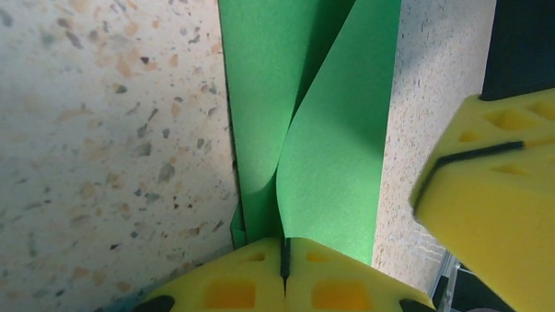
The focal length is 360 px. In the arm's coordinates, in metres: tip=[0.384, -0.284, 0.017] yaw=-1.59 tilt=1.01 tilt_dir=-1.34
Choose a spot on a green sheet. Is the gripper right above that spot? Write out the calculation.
Green sheet: pixel (295, 5)
Spot straight below the gripper: (260, 248)
Offset right in the image: about 0.011 m
Offset up in the image: about 0.063 m
Image right, in the arm's axes = (cos(yaw), sin(yaw)) = (cos(-1.59), sin(-1.59)) = (-0.019, -1.000)
Image up, in the arm's axes = (-sin(yaw), cos(yaw)) = (1.000, -0.019)
Move = offset right * image right + offset up * image up = 0.011 * (-0.019, -1.000) + 0.063 * (1.000, -0.019) = (0.063, -0.012) m
Goal = tip + move = (0.384, -0.284) + (0.063, -0.012) = (0.447, -0.296) m
Length of the move = sqrt(0.063^2 + (-0.012)^2) = 0.064 m
Lined up (within 0.02 m)? 0.064 >= 0.02, so no
